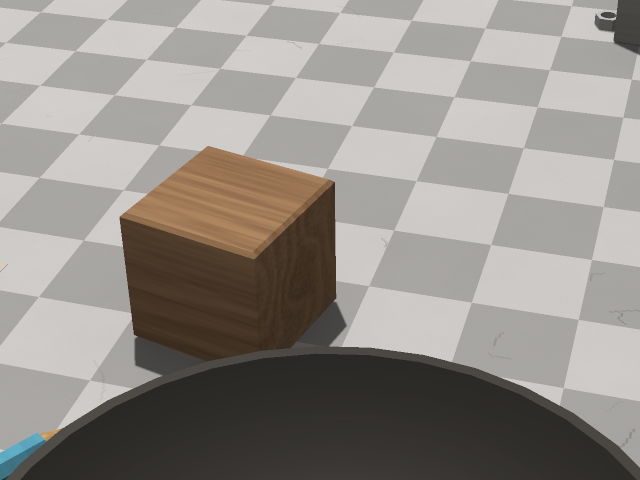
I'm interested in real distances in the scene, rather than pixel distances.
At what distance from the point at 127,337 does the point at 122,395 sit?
0.07 meters

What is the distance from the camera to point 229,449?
1.057 feet

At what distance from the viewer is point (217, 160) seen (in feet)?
1.26

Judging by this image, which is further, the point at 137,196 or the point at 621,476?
the point at 137,196

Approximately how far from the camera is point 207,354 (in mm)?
374

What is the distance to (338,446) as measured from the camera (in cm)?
32.5

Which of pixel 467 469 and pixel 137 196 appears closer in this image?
pixel 467 469

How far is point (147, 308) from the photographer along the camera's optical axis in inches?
14.86

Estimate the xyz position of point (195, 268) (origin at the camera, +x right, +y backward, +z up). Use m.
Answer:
(-0.034, -0.358, -0.008)

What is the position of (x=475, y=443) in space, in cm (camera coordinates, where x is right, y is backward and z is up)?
(3.8, -31.7, -4.9)

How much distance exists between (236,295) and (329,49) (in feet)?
0.70

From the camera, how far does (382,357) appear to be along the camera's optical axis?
0.32 metres

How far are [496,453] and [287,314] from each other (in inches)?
3.28

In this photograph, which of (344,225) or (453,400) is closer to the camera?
(453,400)

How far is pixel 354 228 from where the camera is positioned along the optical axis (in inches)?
17.09

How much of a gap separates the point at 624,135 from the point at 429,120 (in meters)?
0.07

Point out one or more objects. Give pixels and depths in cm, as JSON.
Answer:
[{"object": "cube", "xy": [230, 256], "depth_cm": 34.9}]

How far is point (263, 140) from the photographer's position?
19.06 inches
